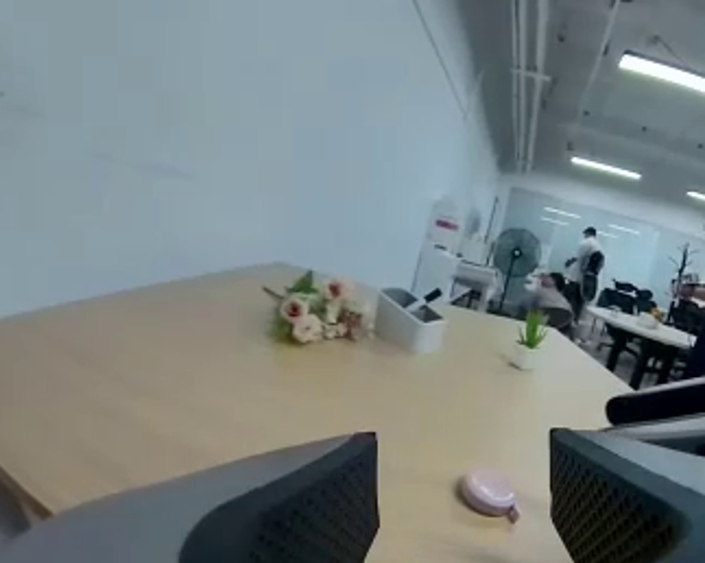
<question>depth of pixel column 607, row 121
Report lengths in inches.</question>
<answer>The depth is 143.1 in.</answer>
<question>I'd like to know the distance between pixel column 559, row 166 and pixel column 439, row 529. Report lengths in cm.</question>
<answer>About 515.4 cm apart.</answer>
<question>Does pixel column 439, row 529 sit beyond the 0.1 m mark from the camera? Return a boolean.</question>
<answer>true</answer>
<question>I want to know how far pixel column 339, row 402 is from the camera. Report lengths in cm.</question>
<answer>38.7 cm, roughly.</answer>
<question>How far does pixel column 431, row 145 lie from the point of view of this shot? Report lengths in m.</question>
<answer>2.248 m or so.</answer>
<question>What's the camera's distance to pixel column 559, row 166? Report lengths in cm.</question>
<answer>Looks like 402.2 cm.</answer>
